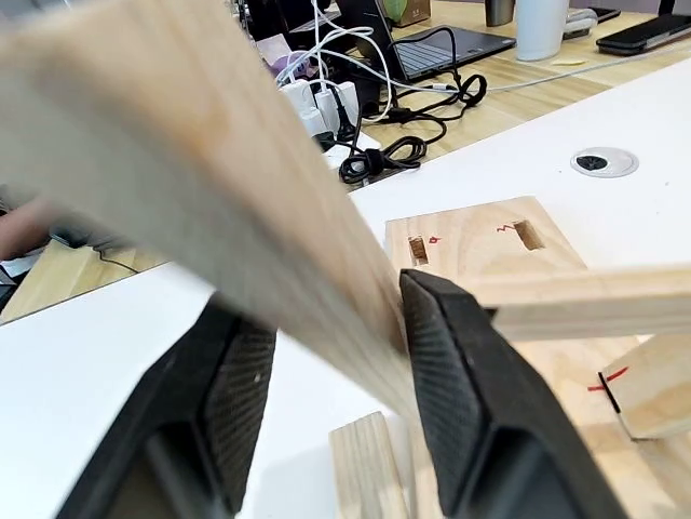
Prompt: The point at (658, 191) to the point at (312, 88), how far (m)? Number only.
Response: 0.416

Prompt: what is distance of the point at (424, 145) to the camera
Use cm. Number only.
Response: 42.5

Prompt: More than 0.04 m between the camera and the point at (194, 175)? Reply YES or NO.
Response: YES

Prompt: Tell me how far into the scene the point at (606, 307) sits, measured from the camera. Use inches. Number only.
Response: 4.0

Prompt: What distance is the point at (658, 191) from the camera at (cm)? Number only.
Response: 27.7

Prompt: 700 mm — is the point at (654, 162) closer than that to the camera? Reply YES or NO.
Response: YES

